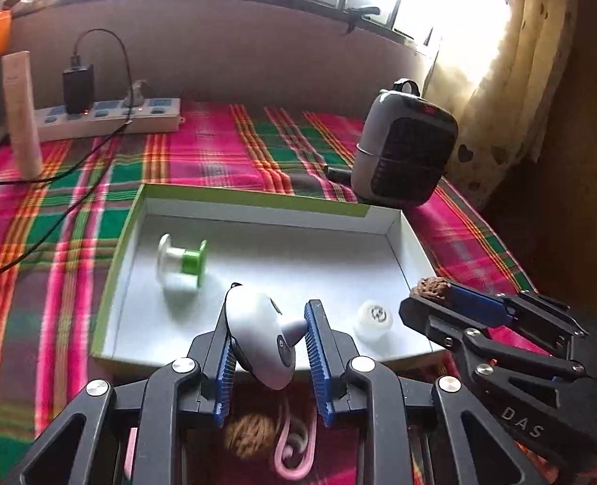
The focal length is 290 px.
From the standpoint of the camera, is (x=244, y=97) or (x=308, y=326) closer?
(x=308, y=326)

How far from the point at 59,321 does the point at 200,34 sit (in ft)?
1.602

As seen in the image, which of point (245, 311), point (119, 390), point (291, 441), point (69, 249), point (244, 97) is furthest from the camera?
point (244, 97)

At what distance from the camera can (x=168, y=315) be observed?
0.575 feet

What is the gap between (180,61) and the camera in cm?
40.9

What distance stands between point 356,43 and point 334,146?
28.8 centimetres

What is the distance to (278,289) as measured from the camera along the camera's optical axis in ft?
0.709

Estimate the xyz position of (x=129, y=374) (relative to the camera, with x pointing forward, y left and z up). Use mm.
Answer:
(132, 94, -76)

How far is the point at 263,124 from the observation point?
1.404 feet

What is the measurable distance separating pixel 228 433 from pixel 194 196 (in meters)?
0.179

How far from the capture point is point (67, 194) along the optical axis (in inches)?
8.63

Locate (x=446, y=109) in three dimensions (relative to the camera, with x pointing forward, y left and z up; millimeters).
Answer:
(638, -400, 345)

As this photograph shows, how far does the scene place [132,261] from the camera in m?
0.190

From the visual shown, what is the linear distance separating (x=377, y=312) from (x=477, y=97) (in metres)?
0.710

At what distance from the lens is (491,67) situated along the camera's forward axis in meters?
0.508

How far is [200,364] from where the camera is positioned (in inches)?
3.14

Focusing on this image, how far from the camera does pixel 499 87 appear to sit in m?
0.532

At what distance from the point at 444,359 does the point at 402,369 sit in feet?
0.170

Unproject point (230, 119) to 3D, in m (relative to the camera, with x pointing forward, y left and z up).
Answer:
(0.412, 0.103, 0.190)

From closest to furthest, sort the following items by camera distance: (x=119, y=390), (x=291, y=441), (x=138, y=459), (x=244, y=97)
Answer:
1. (x=138, y=459)
2. (x=119, y=390)
3. (x=291, y=441)
4. (x=244, y=97)

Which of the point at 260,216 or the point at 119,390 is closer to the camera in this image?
the point at 119,390

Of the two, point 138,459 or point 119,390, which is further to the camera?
point 119,390

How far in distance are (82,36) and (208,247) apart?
46.3 centimetres
